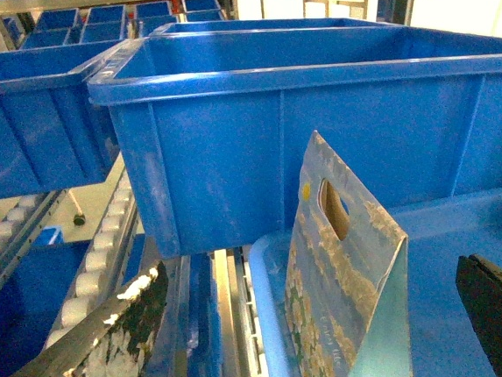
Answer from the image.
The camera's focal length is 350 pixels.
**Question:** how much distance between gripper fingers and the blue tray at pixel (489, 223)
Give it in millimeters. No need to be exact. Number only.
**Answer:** 368

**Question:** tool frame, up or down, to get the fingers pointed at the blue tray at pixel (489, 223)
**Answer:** down

